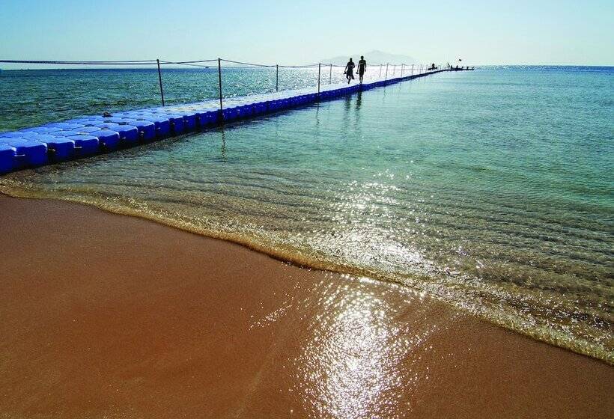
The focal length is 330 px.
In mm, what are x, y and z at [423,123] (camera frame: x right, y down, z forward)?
(4520, -3329, 12859)

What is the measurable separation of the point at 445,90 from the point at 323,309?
31.1m

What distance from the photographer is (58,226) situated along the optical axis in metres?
4.35

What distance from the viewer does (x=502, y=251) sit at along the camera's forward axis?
3994mm

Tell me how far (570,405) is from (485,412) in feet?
2.01

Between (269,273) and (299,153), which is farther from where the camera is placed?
(299,153)

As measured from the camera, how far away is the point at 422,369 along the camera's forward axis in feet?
8.04

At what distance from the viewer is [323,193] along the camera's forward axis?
18.5 feet

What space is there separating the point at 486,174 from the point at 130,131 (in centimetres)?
846

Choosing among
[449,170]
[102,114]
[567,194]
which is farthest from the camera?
[102,114]

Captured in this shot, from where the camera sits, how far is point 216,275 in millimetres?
3441

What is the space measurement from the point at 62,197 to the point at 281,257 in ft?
13.2

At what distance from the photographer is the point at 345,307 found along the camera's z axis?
303 cm

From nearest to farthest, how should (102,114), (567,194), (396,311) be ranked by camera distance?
1. (396,311)
2. (567,194)
3. (102,114)

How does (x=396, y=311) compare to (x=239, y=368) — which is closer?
(x=239, y=368)

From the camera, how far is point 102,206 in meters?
4.99

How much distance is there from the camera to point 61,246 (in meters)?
3.87

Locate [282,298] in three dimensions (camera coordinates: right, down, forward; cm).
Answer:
(-23, 84, 312)

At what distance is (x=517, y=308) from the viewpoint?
3.13 m

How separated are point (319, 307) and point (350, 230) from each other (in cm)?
158

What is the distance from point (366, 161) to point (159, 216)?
473cm

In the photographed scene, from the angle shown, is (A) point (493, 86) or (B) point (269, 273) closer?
(B) point (269, 273)

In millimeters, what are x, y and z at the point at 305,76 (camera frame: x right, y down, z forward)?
(-263, -31148, 77625)
